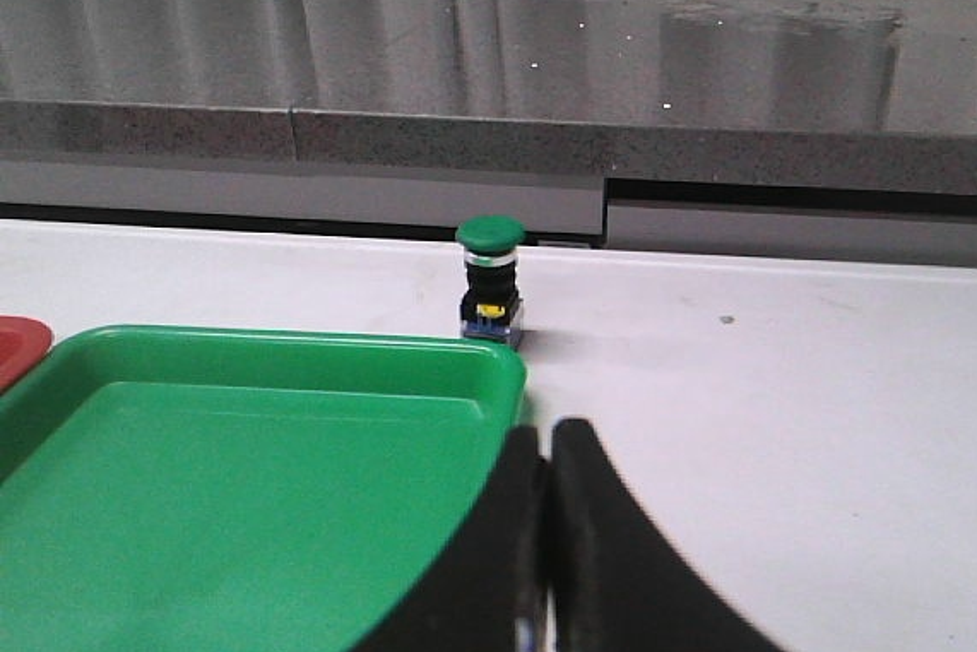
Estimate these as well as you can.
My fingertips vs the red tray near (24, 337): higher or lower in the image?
Lower
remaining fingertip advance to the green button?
Roughly 13.1 in
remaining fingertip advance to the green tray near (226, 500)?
Roughly 8.5 in
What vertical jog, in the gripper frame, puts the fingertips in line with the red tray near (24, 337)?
Down by 4.8 in
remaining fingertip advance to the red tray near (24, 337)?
Roughly 11.8 in
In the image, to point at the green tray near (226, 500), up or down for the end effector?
Down
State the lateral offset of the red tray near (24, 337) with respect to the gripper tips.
Left by 10.6 in
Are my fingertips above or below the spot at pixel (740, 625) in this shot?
Above
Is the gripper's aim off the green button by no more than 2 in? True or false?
False
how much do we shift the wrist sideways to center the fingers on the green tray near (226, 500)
Left by 5.6 in
